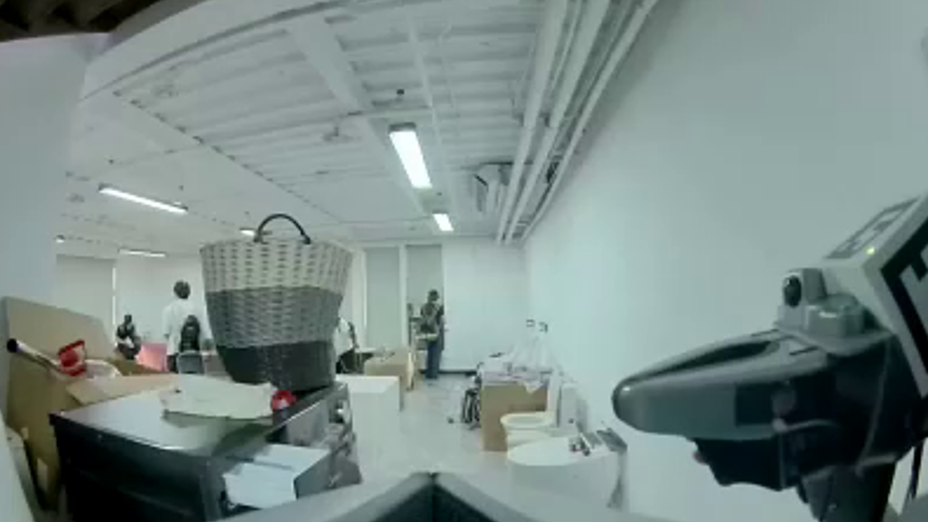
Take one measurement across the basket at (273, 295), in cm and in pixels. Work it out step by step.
Real size ≈ 36.7 cm
Opposite edges: (204, 289), (336, 309)
Size in pixels = sqrt((336 - 204)^2 + (309 - 289)^2) = 134 px
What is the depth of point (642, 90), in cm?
143.8
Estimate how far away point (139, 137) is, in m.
2.30
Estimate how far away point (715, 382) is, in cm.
12.7
